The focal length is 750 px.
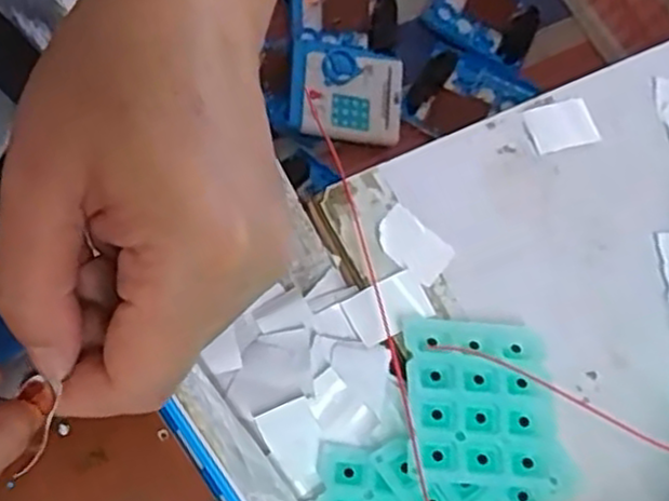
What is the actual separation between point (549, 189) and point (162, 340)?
206 mm

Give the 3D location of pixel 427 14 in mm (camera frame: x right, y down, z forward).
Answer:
(119, -337, 1183)

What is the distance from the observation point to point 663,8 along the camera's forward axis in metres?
1.19

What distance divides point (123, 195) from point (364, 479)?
15.1 cm

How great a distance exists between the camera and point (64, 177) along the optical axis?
0.17 m

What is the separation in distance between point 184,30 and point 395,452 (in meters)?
0.16

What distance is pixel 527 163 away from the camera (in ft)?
1.10

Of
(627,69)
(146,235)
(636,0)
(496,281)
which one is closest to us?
(146,235)

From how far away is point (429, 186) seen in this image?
316mm

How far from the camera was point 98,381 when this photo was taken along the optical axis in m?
0.18

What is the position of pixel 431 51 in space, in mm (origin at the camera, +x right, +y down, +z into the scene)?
(125, -282, 1173)

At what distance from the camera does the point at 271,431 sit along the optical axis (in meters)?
0.27

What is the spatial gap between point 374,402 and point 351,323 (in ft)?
0.10

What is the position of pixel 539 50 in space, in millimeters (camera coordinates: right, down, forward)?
(297, -302, 1295)

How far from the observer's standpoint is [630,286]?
328mm

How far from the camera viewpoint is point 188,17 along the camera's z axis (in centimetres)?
19.2

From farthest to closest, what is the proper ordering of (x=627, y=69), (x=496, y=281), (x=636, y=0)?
(x=636, y=0) → (x=627, y=69) → (x=496, y=281)

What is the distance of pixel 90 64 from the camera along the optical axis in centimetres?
17.6

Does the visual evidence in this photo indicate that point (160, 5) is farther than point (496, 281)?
No

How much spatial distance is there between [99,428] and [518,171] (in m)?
0.20

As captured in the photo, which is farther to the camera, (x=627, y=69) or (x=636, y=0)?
(x=636, y=0)

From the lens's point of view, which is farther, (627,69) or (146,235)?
(627,69)
